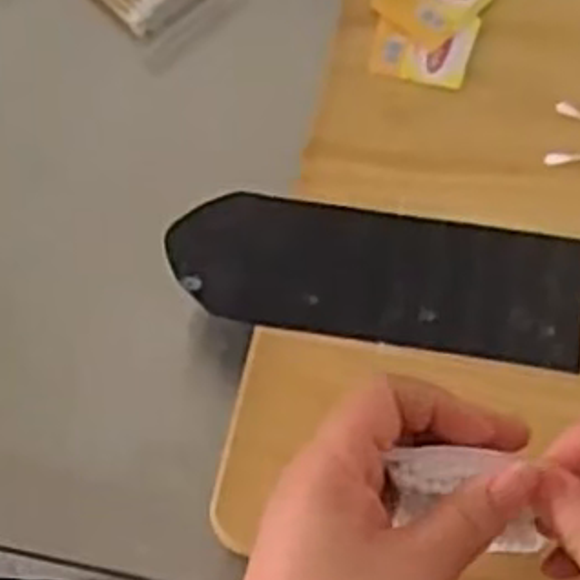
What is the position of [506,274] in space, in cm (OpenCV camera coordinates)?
(9.3, -0.7, 49.6)

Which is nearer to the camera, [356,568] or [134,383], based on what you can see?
[356,568]

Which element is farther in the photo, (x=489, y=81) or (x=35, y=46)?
(x=35, y=46)

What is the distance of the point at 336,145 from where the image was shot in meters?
0.518

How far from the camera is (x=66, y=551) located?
0.522 m

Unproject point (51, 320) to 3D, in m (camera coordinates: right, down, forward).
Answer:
(-0.122, 0.015, 0.590)

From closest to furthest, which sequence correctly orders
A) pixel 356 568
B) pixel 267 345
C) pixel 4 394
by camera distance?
pixel 356 568, pixel 267 345, pixel 4 394

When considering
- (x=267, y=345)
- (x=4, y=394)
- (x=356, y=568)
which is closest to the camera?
(x=356, y=568)

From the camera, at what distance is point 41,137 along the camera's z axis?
1.980 ft

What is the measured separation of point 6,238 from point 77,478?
0.434ft

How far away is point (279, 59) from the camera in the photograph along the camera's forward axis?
2.039ft

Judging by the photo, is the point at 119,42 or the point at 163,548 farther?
the point at 119,42

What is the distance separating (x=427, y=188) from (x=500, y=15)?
95mm

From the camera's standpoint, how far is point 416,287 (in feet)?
1.627

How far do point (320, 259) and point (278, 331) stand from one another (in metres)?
0.038

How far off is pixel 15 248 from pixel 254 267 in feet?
0.510

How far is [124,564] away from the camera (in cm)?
51.2

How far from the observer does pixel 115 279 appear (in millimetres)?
601

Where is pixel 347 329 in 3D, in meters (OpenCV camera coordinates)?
(0.024, 0.017, 0.490)

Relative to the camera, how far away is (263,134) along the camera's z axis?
0.616 metres

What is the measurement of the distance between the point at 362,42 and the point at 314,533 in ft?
0.846

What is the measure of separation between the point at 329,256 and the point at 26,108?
0.658 ft

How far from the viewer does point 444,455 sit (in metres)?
0.395
